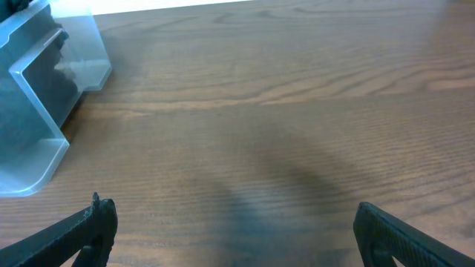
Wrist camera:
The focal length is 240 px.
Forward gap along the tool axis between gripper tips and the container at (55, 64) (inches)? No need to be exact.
I'd say 9 inches.
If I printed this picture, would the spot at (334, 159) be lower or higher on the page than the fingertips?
In the picture, the spot at (334, 159) appears higher than the fingertips.
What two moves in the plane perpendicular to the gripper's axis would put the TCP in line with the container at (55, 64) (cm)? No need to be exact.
Go 22 centimeters to the left and 3 centimeters up.
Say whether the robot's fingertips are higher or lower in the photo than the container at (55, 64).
In the photo, the robot's fingertips appear lower than the container at (55, 64).
